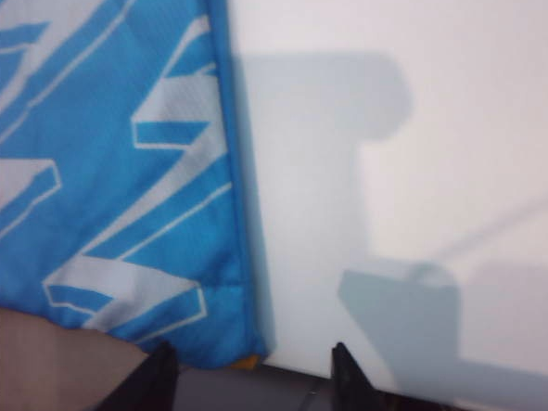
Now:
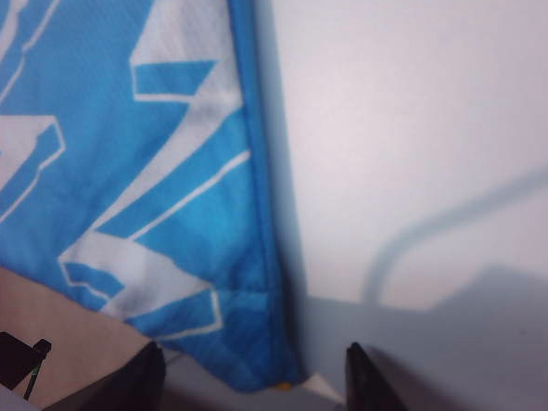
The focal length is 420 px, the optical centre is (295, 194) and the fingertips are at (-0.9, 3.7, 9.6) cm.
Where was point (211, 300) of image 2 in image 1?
[197, 295]
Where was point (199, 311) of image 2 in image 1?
[187, 305]
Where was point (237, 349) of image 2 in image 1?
[219, 331]
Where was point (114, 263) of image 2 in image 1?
[101, 280]
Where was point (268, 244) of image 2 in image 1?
[244, 249]
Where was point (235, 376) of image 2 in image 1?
[215, 355]
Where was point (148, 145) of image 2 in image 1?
[143, 181]
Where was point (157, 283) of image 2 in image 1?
[144, 291]
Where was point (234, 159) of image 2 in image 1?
[219, 188]
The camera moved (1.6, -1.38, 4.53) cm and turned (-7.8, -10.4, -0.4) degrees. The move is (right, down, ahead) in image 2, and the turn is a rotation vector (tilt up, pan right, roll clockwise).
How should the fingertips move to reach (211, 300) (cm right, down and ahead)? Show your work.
Same point in image 1: (197, 295)
Lens distortion: small
Without the rotation = (197, 295) rotated by (7.8, 10.4, 0.4) degrees = (276, 234)
Shift in y = 234 - 300 = -66 px
Pixels from centre = 234 - 194 = 40 px
Depth = (focal length · move down - pixels from centre · move ahead) / shift = (420 · (-1.38) - 40 · 4.53) / (-66) = (-579.6 - 181.2) / (-66) = -760.8 / (-66) = 11.5 cm
Right of the camera = (x - centre x) · depth / focal length = (211 - 295) · 11.5 / 420 = -2.3 cm
Down from the camera = (y - centre y) · depth / focal length = (300 - 194) · 11.5 / 420 = 2.9 cm
Offset = (right, down, depth) - fingertips = (-2.3, 2.9, 11.5) - (-0.9, 3.7, 9.6) = (-1.4, -0.8, 1.9) cm
Between the fingers? no
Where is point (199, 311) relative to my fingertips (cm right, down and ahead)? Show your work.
Same point in image 1: (187, 305)
Lens distortion: small
Without the rotation = (187, 305) rotated by (7.8, 10.4, 0.4) degrees = (267, 243)
Shift in x = 267 - 199 = 68 px
Pixels from centre = 267 - 295 = -28 px
Depth = (focal length · move right - pixels from centre · move ahead) / shift = (420 · 1.6 - (-28) · 4.53) / 68 = (672 - (-126.84)) / 68 = 798.84 / 68 = 11.7 cm
Right of the camera = (x - centre x) · depth / focal length = (199 - 295) · 11.7 / 420 = -2.7 cm
Down from the camera = (y - centre y) · depth / focal length = (311 - 194) · 11.7 / 420 = 3.3 cm
Offset = (right, down, depth) - fingertips = (-2.7, 3.3, 11.7) - (-0.9, 3.7, 9.6) = (-1.8, -0.4, 2.1) cm
Between the fingers? no
